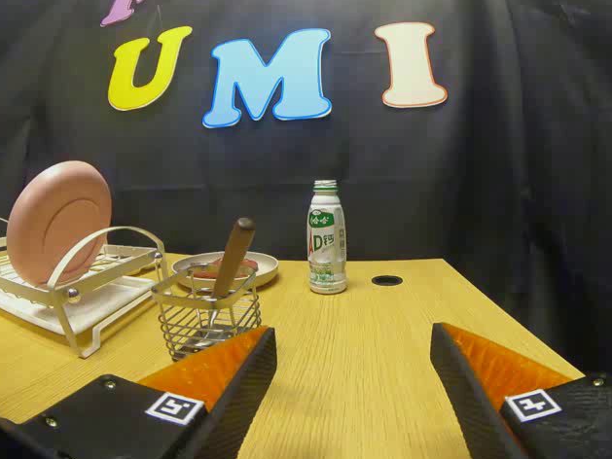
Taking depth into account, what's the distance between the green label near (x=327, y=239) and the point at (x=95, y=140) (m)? 0.849 m
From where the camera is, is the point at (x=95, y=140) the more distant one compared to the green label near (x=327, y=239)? yep
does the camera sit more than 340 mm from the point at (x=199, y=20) yep
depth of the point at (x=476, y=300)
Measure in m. 0.390 m
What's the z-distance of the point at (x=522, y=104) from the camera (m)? 0.620 m
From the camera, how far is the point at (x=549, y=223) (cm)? 57.0 cm
